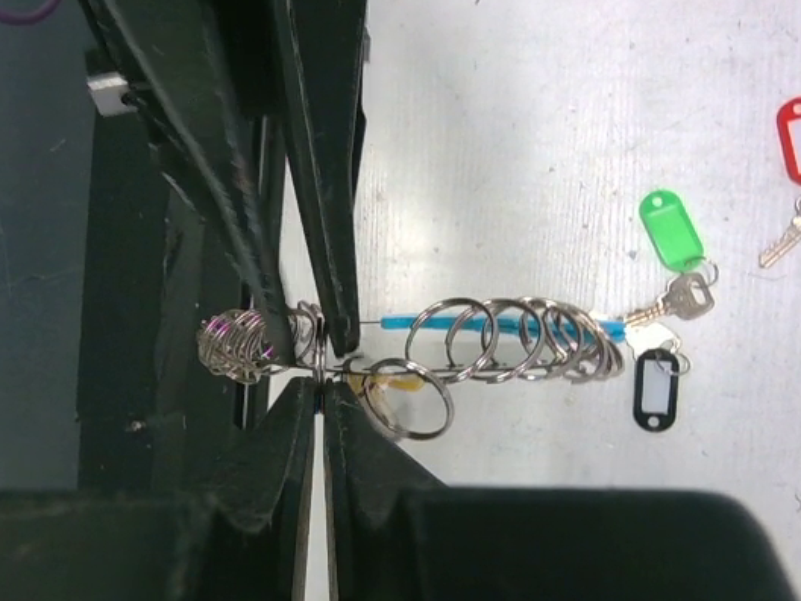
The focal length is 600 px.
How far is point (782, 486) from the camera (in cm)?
32.4
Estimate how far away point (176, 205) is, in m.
0.436
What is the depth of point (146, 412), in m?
0.442
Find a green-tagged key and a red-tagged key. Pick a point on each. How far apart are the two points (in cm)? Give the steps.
Green-tagged key: pixel (665, 219), depth ≈ 34.1 cm
Red-tagged key: pixel (797, 117), depth ≈ 32.4 cm
Gap across the image ≈ 8.3 cm
Depth gap = 34.1 - 32.4 = 1.7 cm
Distance = sqrt(gap across the image^2 + depth gap^2) = sqrt(8.3^2 + 1.7^2) = 8.5 cm
